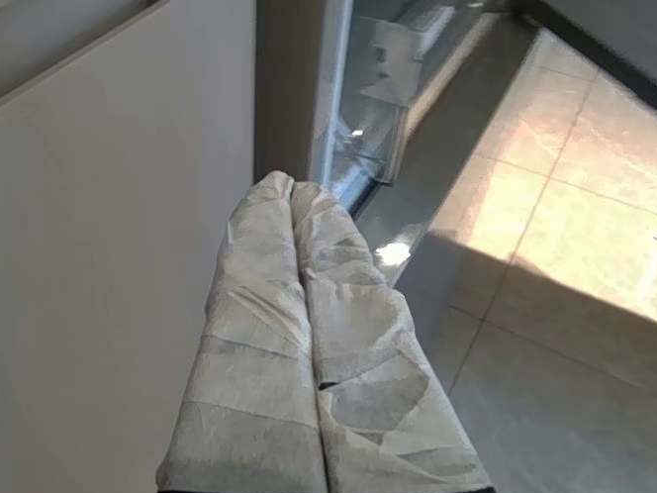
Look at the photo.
Q: dist the surface at (x=97, y=258) to the surface at (x=187, y=181)?
A: 66 millimetres B: 31 millimetres
A: A: 66 millimetres
Q: Can you estimate how far the surface at (x=225, y=113) is from the surface at (x=15, y=38)?
A: 213 millimetres B: 335 millimetres C: 135 millimetres D: 86 millimetres
A: C: 135 millimetres
Q: nearer the camera? the surface at (x=39, y=234) or the surface at (x=187, y=181)
A: the surface at (x=39, y=234) B: the surface at (x=187, y=181)
A: A: the surface at (x=39, y=234)
Q: I need the actual distance from the surface at (x=144, y=91) to the surface at (x=179, y=17), not the on-screen one.
A: 75 millimetres B: 35 millimetres
A: B: 35 millimetres
Q: Please tell me whether the surface at (x=15, y=38) or the surface at (x=144, y=91) is farther from the camera.
A: the surface at (x=144, y=91) B: the surface at (x=15, y=38)
A: A: the surface at (x=144, y=91)
Q: Which is farther away in this picture, the surface at (x=225, y=113) or the surface at (x=179, y=17)?
A: the surface at (x=225, y=113) B: the surface at (x=179, y=17)
A: A: the surface at (x=225, y=113)
Q: The surface at (x=97, y=258) — depth?
A: 293 millimetres B: 1484 millimetres C: 864 millimetres D: 503 millimetres
A: A: 293 millimetres
